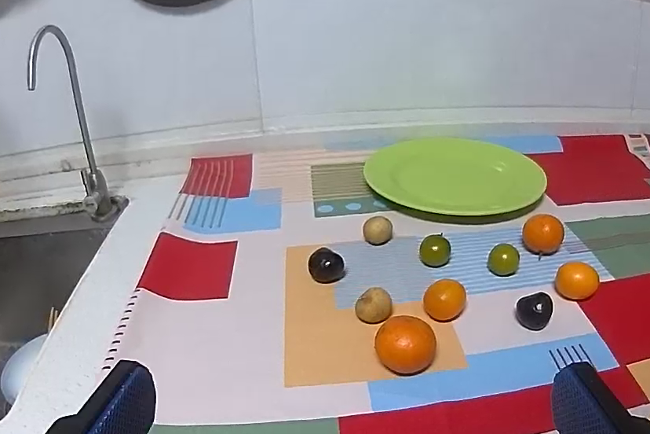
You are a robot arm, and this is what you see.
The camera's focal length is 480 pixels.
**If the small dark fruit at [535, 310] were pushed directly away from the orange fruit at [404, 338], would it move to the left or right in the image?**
right

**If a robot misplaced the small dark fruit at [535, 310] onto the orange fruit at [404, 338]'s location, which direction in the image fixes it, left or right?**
right

